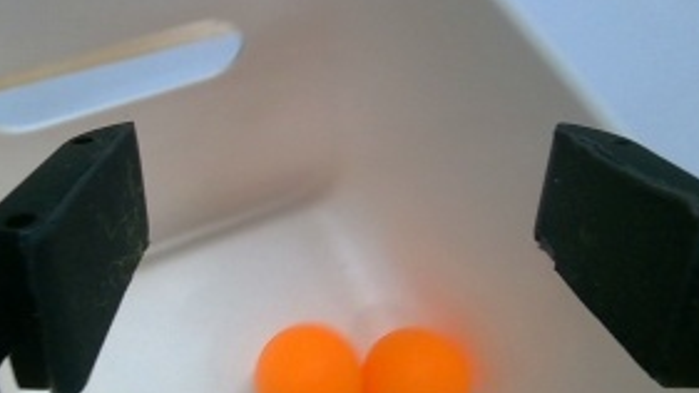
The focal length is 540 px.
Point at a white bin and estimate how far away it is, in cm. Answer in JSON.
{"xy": [347, 160], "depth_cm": 23.6}
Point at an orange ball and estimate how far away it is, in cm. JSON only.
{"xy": [307, 376], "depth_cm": 19.8}
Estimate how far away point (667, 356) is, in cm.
8.0
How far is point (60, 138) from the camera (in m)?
0.176
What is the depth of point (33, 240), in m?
0.070
